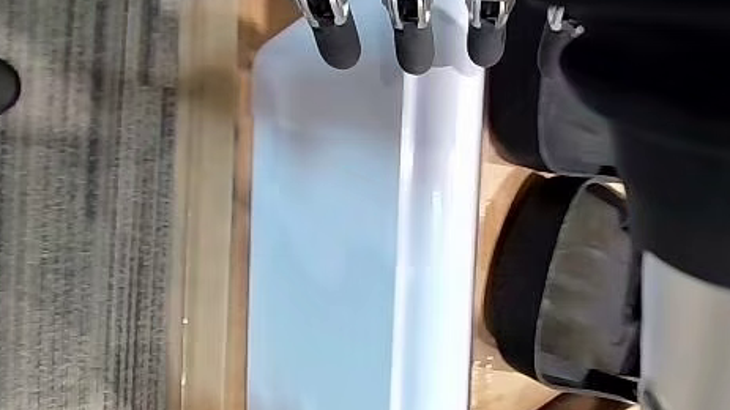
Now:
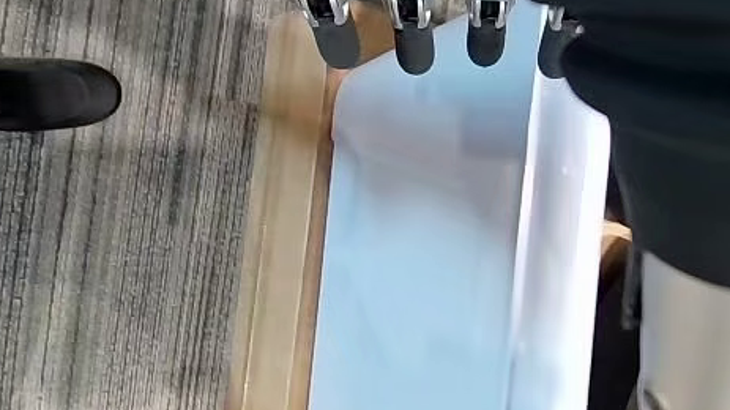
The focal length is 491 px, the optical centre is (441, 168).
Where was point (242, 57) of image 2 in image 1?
[152, 39]
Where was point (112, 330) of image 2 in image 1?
[36, 330]
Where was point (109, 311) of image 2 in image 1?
[30, 311]
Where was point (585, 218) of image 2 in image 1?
[460, 156]
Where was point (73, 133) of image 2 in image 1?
out of view
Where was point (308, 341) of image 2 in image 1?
[240, 318]
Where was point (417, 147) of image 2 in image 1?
[324, 113]
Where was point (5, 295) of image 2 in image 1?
out of view
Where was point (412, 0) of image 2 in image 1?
on the gripper
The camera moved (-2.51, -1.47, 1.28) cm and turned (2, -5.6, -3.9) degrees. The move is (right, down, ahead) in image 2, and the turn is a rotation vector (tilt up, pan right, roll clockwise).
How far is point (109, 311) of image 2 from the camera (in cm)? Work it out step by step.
Match in image 1: (30, 311)
Lens distortion: small
Corrected for the turn = (30, 311) rotated by (-2, 5.6, 3.9) degrees = (94, 294)
Shift in y = 294 - 311 = -17 px
Pixels from centre = 294 - 168 = 126 px
Depth = (focal length * move down - pixels from centre * move ahead) / shift = (491 * (-1.47) - 126 * 1.28) / (-17) = (-721.77 - 161.28) / (-17) = -883.05 / (-17) = 51.9 cm
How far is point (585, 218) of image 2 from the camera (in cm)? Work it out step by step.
Match in image 1: (460, 156)
Lens distortion: small
Corrected for the turn = (460, 156) rotated by (-2, 5.6, 3.9) degrees = (509, 176)
Shift in x = 509 - 585 = -76 px
Pixels from centre = 509 - 441 = 68 px
Depth = (focal length * move right - pixels from centre * move ahead) / shift = (491 * (-2.51) - 68 * 1.28) / (-76) = (-1232.41 - 87.04) / (-76) = -1319.45 / (-76) = 17.4 cm
